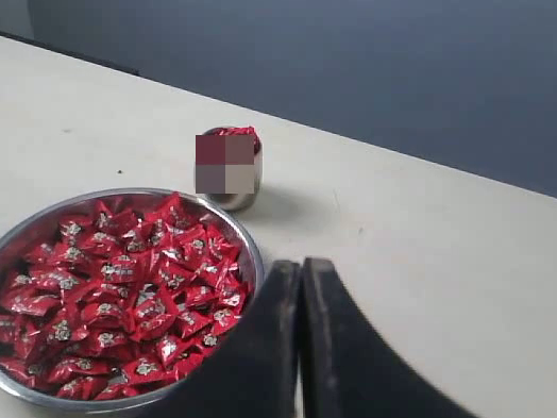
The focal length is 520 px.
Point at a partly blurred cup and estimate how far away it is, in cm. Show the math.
Pixel: (243, 195)
Edges: (196, 169), (260, 169)
Apparent size = 260 − 196 = 64 px
Real size ≈ 6.8 cm
Depth = focal length × real size / apparent size = 520 × 6.8 / 64 = 55.2 cm
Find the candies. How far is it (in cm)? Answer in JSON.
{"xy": [116, 296], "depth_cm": 44.7}
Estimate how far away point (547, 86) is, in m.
0.89
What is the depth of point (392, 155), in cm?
71.1
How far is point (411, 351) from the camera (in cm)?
46.4
